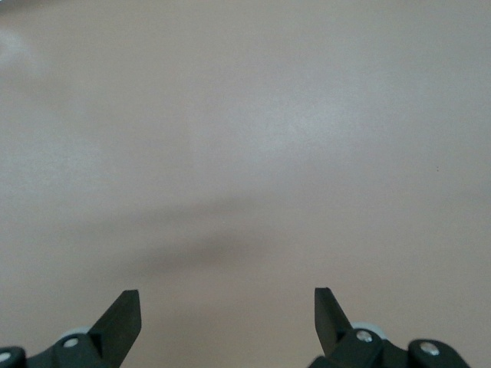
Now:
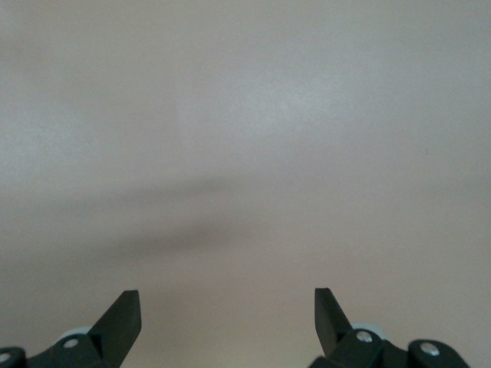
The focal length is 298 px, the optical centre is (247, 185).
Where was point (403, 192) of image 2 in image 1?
[415, 210]
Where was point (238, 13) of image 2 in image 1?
[245, 44]
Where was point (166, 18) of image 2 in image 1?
[178, 52]
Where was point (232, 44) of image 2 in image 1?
[239, 73]
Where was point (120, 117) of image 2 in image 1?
[136, 145]
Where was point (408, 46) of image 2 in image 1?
[411, 67]
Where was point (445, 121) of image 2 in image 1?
[454, 138]
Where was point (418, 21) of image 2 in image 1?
[420, 43]
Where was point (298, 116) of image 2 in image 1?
[305, 139]
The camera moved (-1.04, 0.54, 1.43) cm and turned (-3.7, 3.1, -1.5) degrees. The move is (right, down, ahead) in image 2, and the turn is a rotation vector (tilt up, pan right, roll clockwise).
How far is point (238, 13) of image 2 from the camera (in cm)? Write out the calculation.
Match in image 1: (245, 44)
Lens distortion: small
Without the rotation = (245, 44) rotated by (3.7, -3.1, 1.5) degrees = (233, 19)
Shift in y = 19 - 13 = 6 px, too small to triangulate
Depth: about 53.4 cm
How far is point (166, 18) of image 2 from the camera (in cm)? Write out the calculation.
Match in image 1: (178, 52)
Lens distortion: small
Without the rotation = (178, 52) rotated by (3.7, -3.1, 1.5) degrees = (162, 24)
Shift in y = 24 - 18 = 6 px, too small to triangulate
Depth: about 53.2 cm
